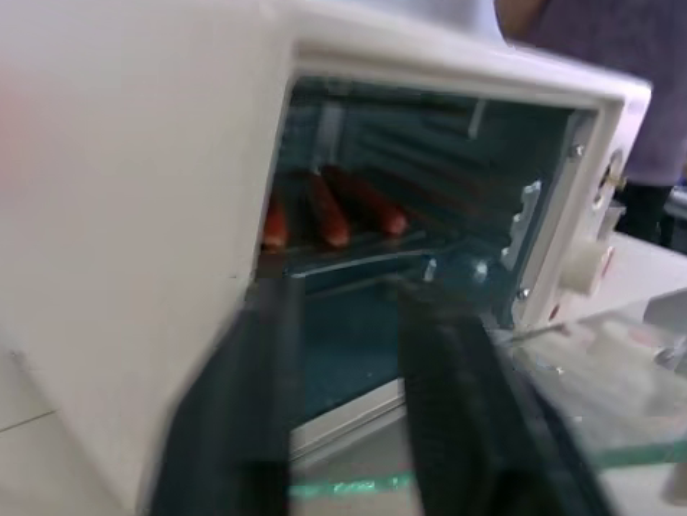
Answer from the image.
How far apart are pixel [346, 179] and pixel [676, 71] in real space, point to point? In centimetres, please. Roughly is fine. Reply in plain English. That's roughly 75 cm.
Work out which of the sausages located at [329, 214] and pixel [676, 71] is closer to the camera. Reply in plain English. Going with the sausages located at [329, 214].
What's the range from the camera to pixel [548, 263]? In centimetres, please. Roughly is fine. Reply in plain English. That's 37 cm.
For pixel [450, 323] and pixel [323, 28], whose distance to the camera is larger? Reply in plain English. Pixel [323, 28] lies farther out.
Is pixel [346, 179] less than 56 cm from the camera? Return a boolean. True
